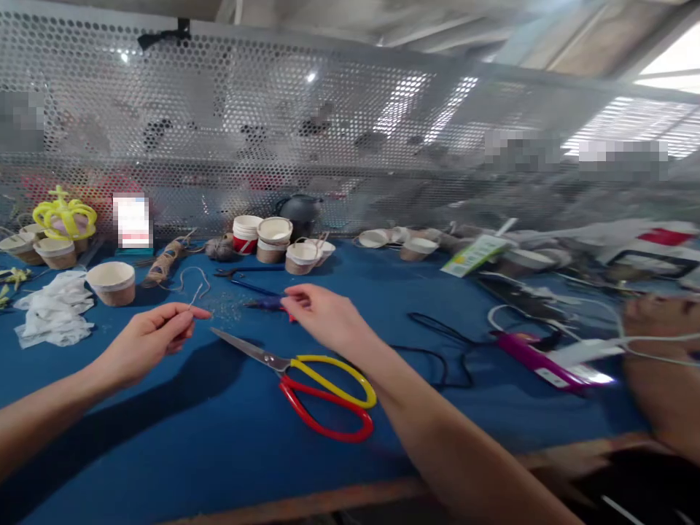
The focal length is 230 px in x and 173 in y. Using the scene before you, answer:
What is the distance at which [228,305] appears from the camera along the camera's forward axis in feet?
1.257

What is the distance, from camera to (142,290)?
0.341 m

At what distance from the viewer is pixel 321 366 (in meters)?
0.356

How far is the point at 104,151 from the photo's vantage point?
438 millimetres

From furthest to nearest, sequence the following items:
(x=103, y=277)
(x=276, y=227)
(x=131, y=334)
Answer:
(x=276, y=227)
(x=103, y=277)
(x=131, y=334)

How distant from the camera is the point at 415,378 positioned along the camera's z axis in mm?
274

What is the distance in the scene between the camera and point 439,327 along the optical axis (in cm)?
55.9

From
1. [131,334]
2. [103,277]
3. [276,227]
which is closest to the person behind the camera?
[131,334]

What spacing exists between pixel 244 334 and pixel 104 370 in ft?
0.743

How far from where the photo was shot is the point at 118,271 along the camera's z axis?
25.9 cm

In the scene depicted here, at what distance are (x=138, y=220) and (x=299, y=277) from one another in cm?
42.7

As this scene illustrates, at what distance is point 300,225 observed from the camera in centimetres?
58.5

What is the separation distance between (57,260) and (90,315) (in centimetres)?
18.5

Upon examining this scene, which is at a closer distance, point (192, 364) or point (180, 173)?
point (192, 364)

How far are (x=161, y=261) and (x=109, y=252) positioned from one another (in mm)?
159

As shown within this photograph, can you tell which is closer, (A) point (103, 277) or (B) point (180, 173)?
(A) point (103, 277)

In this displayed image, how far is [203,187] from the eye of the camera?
592mm

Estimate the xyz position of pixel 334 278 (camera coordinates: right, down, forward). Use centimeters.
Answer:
(-2.8, 4.9, 60.5)

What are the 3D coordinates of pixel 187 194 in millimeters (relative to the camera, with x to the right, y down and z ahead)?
(-423, -273, 565)

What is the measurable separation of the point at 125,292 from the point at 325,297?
311 mm

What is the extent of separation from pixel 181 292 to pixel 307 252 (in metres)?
0.311

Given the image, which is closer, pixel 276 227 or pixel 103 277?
pixel 103 277

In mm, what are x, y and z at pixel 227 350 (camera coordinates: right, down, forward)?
(-154, 172, 306)
